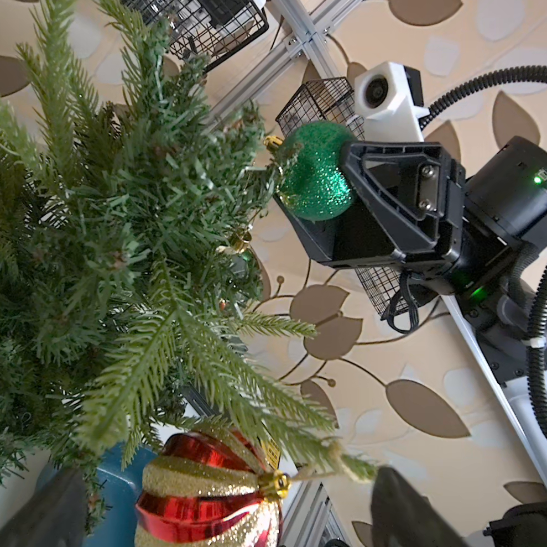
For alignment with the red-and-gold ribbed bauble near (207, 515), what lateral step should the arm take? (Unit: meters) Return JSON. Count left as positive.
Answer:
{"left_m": 0.010}
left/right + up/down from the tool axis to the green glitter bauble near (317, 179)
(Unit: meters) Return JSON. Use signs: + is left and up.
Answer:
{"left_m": -0.056, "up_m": 0.033}
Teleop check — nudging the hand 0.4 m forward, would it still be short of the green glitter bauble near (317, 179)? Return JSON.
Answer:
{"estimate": false}
